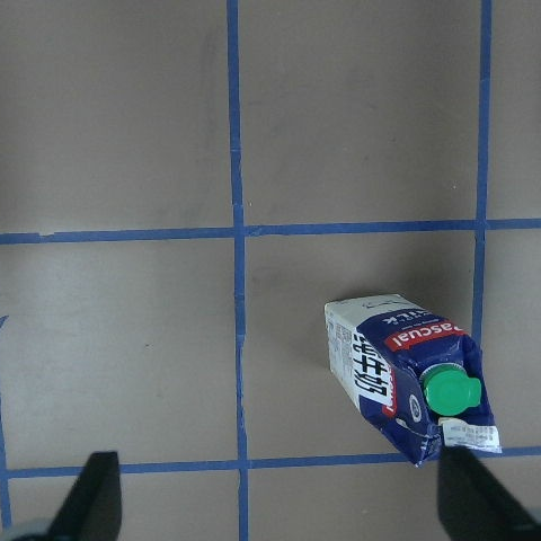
* **the milk at (404, 379) offset from the jaw tips along pointing direction:** 19 cm
* **left or right from the jaws to the milk at (404, 379):** right
